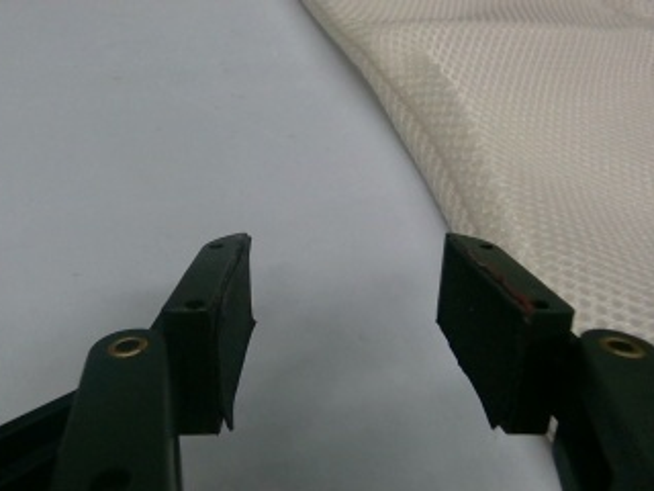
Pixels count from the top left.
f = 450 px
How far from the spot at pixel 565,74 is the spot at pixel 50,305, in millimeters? I'd say 233 mm.
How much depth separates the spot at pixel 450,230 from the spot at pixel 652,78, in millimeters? Close to 69 mm.
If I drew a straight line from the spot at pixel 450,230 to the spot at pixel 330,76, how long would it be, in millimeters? About 92 mm, straight-line.
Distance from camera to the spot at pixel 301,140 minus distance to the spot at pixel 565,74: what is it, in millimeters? -38 mm, approximately.
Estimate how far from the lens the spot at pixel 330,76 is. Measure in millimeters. About 200 mm.
